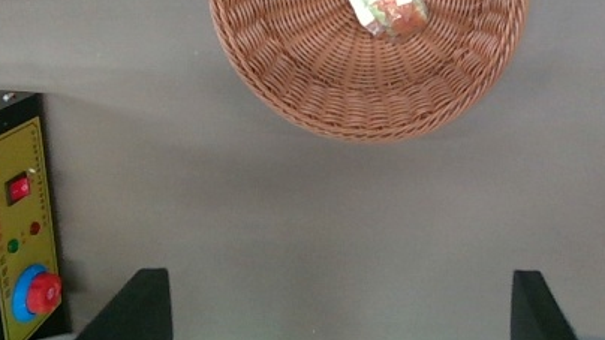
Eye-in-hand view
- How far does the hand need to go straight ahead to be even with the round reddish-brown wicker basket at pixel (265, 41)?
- Approx. 43 cm
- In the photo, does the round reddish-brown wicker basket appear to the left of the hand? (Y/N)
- Y
